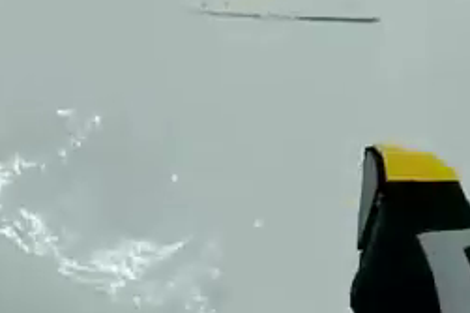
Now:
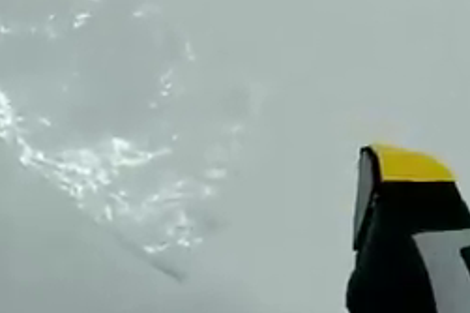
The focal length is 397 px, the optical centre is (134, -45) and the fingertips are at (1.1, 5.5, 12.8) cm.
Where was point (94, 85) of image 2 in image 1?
[111, 201]
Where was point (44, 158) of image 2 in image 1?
[78, 266]
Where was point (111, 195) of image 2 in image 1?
[138, 288]
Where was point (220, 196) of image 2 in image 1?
[228, 275]
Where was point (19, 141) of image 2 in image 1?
[56, 255]
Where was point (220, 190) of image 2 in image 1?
[226, 269]
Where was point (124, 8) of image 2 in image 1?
[125, 128]
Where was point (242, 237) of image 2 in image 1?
[251, 301]
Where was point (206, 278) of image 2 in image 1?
out of view
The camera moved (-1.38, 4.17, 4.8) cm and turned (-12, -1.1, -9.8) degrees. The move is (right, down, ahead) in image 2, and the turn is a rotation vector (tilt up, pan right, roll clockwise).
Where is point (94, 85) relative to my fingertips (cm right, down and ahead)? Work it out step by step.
In image 1: (111, 201)
Lens distortion: too large to triangulate
Depth ≈ 25.2 cm
Right of the camera ≈ -2.6 cm
Down from the camera ≈ 8.6 cm
From the fingertips = (right, down, depth) − fingertips = (-2.6, 8.6, 25.2) − (1.1, 5.5, 12.8) = (-3.7, 3.1, 12.4) cm
Is that point where the fingertips would close? no
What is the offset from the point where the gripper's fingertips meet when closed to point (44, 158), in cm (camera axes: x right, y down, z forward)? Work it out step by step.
In image 1: (78, 266)
Lens distortion: too large to triangulate
Depth ≈ 19.5 cm
Right of the camera ≈ -5.0 cm
Down from the camera ≈ 11.2 cm
From the fingertips = (right, down, depth) − fingertips = (-5.0, 11.2, 19.5) − (1.1, 5.5, 12.8) = (-6.1, 5.7, 6.7) cm
Is that point where the fingertips would close? no
